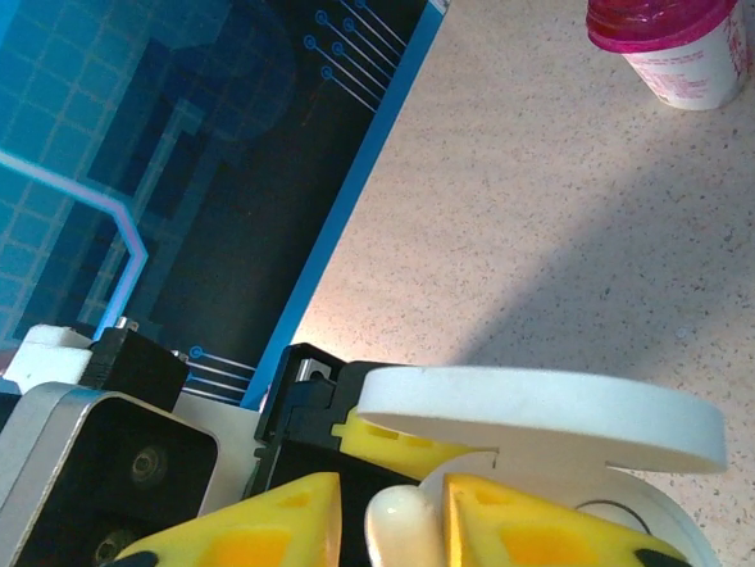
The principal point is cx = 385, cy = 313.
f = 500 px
Input: With the camera at the origin and axes x forward, y right, z down, what are the coordinates of the lid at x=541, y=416 in cm?
Output: (6.6, 2.1, 1.4)
Input: What is the camera-relative position of the pink-lidded cup, in cm, with the axes x forward, y right, z down?
Output: (31.8, 19.3, -17.1)
